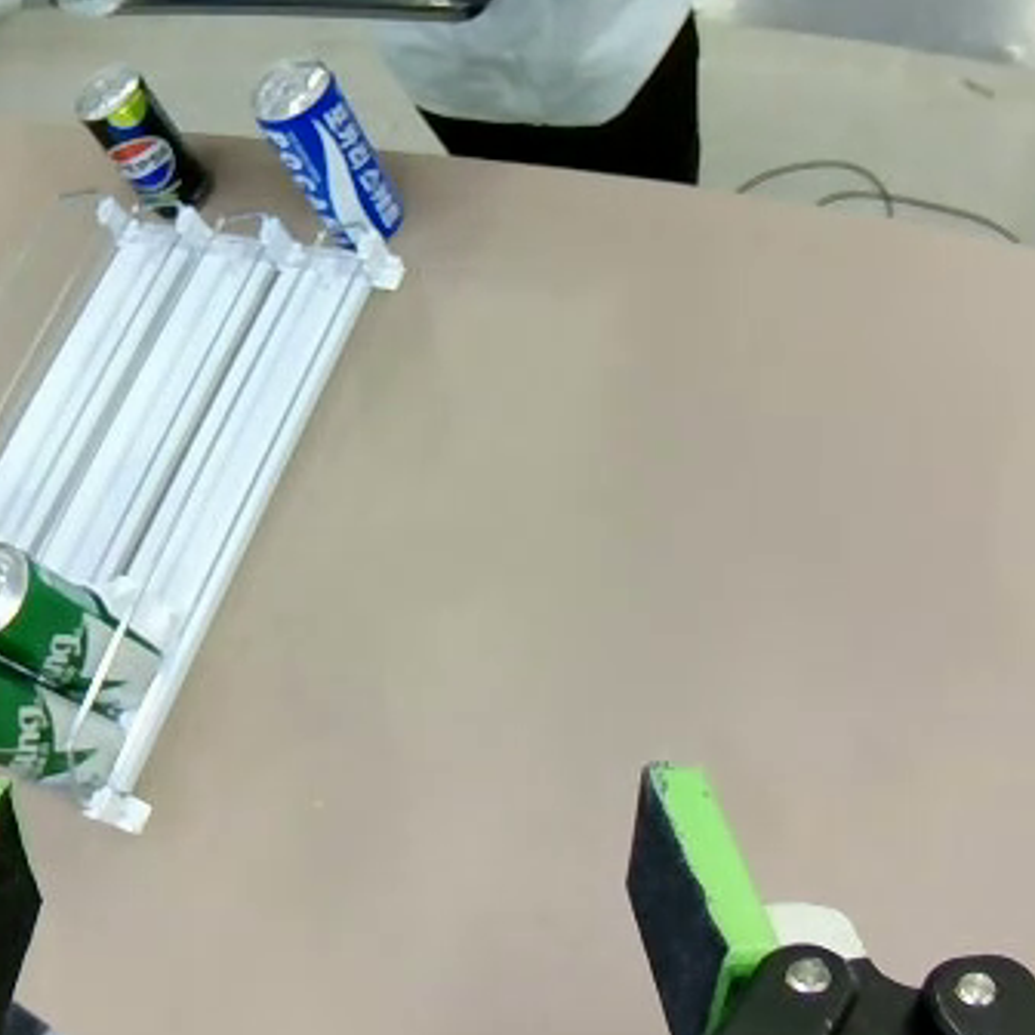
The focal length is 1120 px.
Say someone nudges the white rack seen at 152,414 straight toward the middle of the picture. Would it slide right or left? Format: JSON
Answer:
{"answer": "right"}
Which side of the photo is the white rack seen at 152,414 on, left or right? Format: JSON
Answer:
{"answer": "left"}
